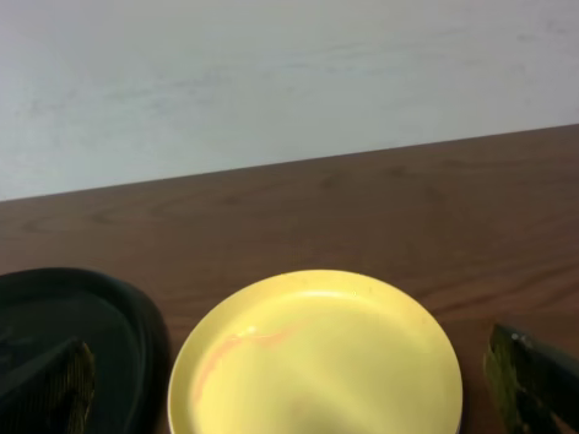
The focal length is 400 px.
Q: Still short of the yellow plate at (293, 411) after the jaws advance 6.1in straight ahead? Answer in JSON.
A: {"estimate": false}
Q: To get the yellow plate at (293, 411) straight ahead of the gripper, up or down in its camera view? Answer in JSON.
A: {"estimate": "down"}
Q: Based on this wrist cam shot, is the yellow plate at (293, 411) left of where the TCP is now? Answer in JSON.
A: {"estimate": false}
